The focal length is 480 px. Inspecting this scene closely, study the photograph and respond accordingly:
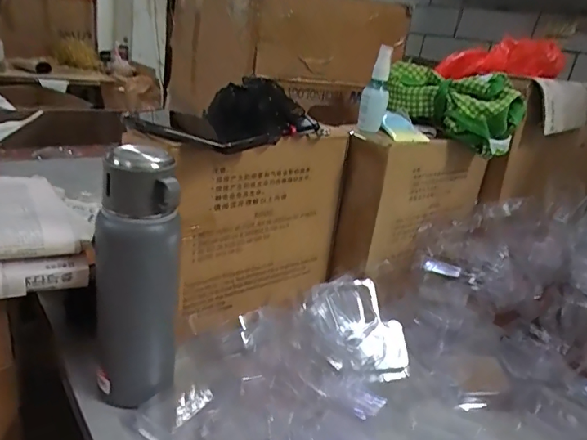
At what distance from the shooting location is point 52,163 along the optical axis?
1362 mm

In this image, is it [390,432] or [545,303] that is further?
[545,303]

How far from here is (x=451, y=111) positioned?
0.742m

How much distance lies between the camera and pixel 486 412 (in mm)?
582

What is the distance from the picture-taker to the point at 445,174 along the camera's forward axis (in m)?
0.767

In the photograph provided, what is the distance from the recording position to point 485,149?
72.4 centimetres

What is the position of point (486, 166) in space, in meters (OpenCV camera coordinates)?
(0.338, -0.094, 0.843)

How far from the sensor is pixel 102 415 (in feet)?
1.734

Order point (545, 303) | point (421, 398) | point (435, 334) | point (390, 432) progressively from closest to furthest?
point (390, 432), point (421, 398), point (435, 334), point (545, 303)

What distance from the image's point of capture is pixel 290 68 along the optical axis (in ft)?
2.913

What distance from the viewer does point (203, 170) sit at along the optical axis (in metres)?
0.568

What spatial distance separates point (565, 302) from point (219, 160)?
0.561 metres

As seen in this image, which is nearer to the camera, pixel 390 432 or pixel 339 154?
pixel 390 432

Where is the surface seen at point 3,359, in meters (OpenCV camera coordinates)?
(-0.344, 0.166, 0.573)

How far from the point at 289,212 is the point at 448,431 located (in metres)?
0.338

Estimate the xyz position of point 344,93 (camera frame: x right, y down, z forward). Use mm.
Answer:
(96, -238, 910)

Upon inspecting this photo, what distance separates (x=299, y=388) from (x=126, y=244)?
23.5 centimetres

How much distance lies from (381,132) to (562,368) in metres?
0.419

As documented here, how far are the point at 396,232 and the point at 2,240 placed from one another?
520 millimetres

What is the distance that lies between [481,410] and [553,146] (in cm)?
48.9

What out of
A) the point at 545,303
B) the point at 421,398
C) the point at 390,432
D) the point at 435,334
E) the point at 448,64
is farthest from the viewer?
the point at 448,64

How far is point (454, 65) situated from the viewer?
0.875 m

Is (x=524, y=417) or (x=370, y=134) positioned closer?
(x=524, y=417)
